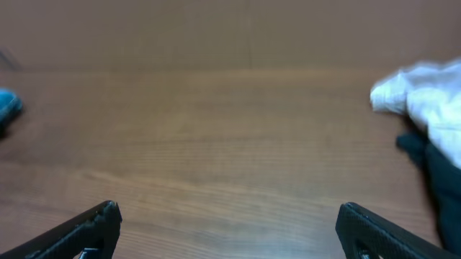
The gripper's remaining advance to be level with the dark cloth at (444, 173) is 15.6 cm.
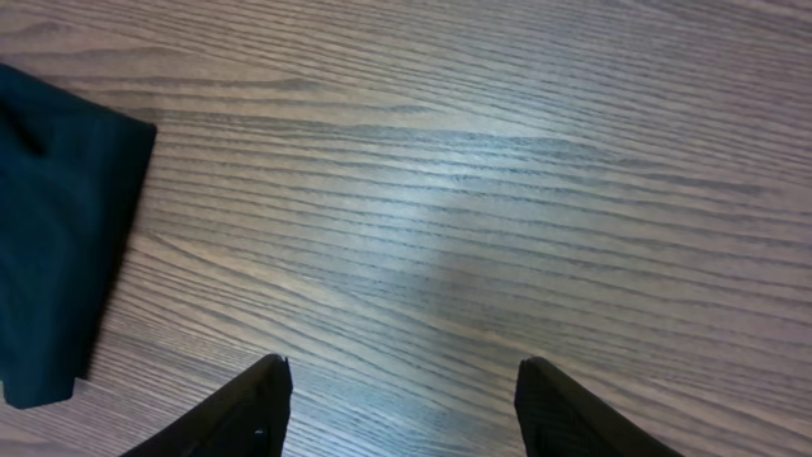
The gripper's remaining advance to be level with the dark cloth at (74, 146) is 17.3 cm.
